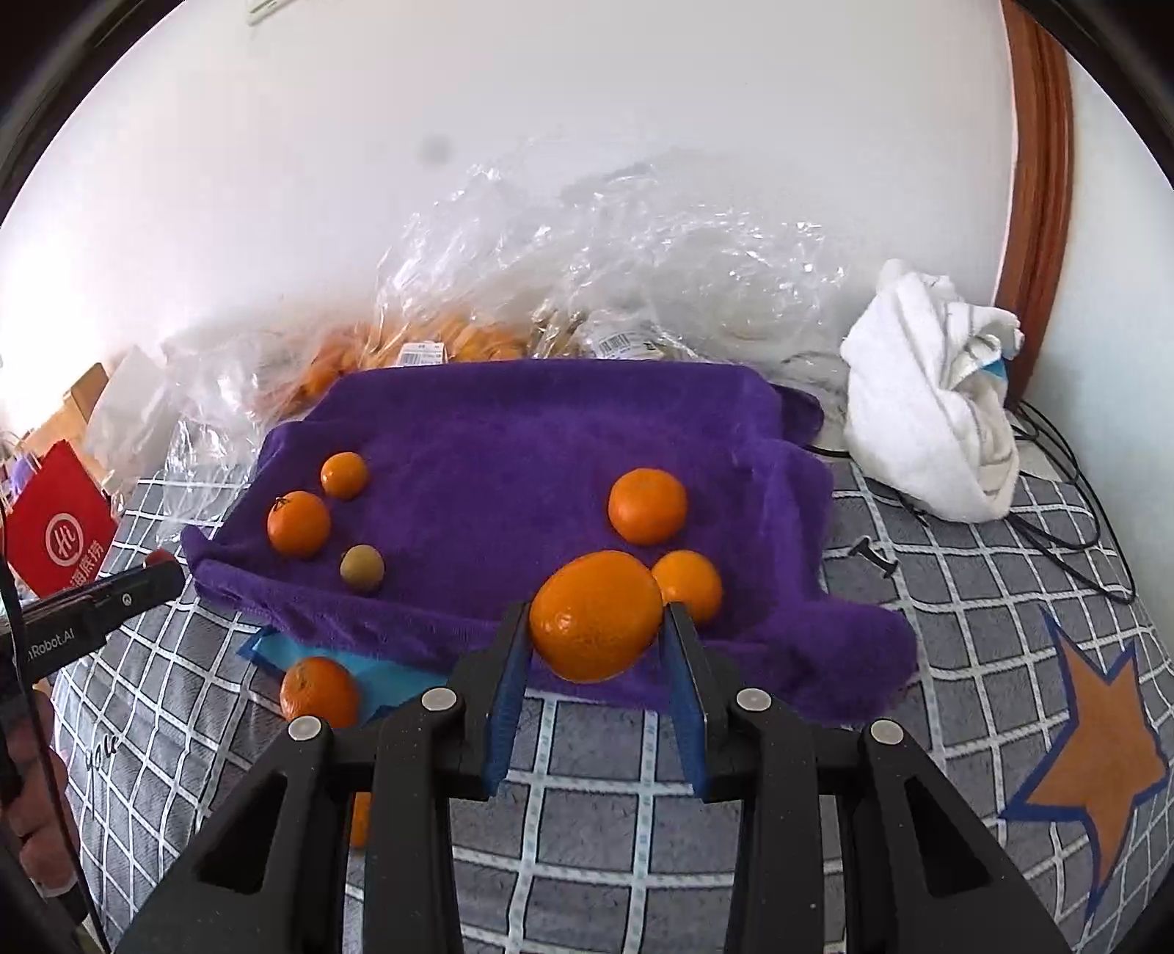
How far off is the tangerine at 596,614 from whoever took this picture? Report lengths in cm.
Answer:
10.4 cm.
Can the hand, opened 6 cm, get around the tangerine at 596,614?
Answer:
yes
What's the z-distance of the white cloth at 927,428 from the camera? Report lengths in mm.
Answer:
Approximately 200 mm.
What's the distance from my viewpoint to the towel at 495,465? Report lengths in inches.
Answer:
11.1 in, roughly.
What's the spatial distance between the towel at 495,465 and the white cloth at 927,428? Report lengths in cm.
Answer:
It comes to 26.2 cm.
